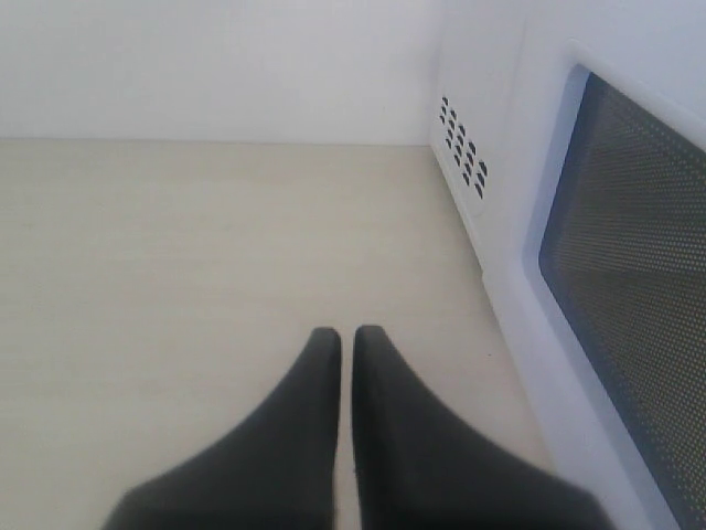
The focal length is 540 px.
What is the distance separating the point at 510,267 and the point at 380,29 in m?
0.316

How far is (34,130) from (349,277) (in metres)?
0.439

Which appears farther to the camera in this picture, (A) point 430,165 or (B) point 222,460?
(A) point 430,165

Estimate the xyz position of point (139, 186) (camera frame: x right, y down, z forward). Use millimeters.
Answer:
(-216, -56, 559)

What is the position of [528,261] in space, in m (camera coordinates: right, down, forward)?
(0.116, 0.013, 0.354)

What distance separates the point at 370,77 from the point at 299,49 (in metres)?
0.082

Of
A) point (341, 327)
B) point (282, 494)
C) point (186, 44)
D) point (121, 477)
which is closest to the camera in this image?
point (282, 494)

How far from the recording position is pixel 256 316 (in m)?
0.396

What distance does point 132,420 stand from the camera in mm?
319

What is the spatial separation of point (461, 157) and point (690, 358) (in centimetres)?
31.9

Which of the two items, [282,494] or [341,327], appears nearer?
[282,494]

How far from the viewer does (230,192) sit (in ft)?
1.806

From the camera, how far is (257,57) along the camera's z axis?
1.915 ft

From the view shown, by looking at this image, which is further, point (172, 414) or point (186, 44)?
point (186, 44)

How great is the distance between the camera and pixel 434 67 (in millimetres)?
592

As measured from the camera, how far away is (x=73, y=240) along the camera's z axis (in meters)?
0.474

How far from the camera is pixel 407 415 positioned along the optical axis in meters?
0.079

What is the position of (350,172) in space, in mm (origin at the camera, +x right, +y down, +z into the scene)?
(-1, -74, 593)

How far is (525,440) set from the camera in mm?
312

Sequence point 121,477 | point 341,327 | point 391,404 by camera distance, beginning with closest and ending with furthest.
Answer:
1. point 391,404
2. point 121,477
3. point 341,327

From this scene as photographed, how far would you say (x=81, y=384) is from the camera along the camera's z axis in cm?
34.1

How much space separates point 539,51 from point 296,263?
240 mm

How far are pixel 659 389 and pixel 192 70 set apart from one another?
531 millimetres
